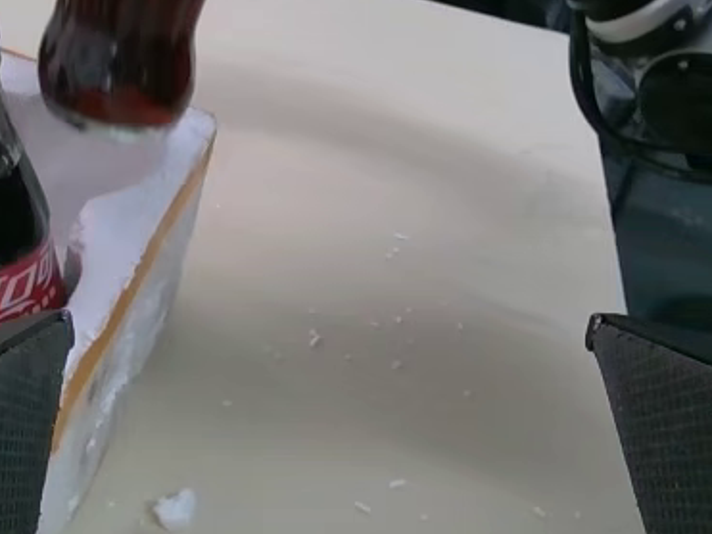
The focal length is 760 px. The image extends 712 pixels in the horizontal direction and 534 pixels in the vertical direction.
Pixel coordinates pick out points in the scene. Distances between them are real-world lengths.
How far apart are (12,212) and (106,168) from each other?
3.06 inches

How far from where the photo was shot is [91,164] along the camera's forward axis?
0.285m

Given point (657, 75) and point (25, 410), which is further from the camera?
point (657, 75)

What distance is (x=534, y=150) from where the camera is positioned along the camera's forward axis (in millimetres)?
561

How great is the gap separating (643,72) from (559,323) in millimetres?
138

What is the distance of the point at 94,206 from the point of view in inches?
10.30

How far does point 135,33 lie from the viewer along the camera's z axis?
0.826 feet

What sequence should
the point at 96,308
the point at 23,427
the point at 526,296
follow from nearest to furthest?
the point at 23,427 < the point at 96,308 < the point at 526,296

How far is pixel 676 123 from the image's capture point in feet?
1.186

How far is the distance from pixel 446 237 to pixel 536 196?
0.091m

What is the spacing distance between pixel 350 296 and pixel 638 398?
1.004 ft

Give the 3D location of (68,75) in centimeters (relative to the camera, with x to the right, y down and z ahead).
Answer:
(-10.3, -6.9, 26.2)

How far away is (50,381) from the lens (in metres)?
0.090

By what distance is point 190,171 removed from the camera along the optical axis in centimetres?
28.8

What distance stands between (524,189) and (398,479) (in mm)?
256

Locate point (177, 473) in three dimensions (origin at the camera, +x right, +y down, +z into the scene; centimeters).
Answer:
(-7.2, 8.4, 29.9)

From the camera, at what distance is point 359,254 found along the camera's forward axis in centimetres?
42.6

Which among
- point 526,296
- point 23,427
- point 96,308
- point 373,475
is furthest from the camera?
point 526,296

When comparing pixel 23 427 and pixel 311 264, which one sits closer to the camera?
pixel 23 427

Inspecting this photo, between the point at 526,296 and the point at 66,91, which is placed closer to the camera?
the point at 66,91

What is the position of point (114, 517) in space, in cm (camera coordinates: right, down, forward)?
(-9.2, 9.6, 27.8)

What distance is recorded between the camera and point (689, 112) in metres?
0.356

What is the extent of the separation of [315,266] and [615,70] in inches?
6.81
